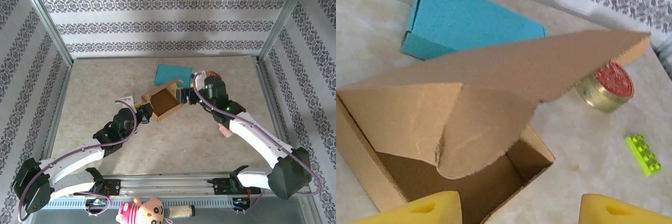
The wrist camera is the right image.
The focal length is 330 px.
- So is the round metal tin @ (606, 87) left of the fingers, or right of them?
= right
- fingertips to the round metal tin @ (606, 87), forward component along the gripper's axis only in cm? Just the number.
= 38.3
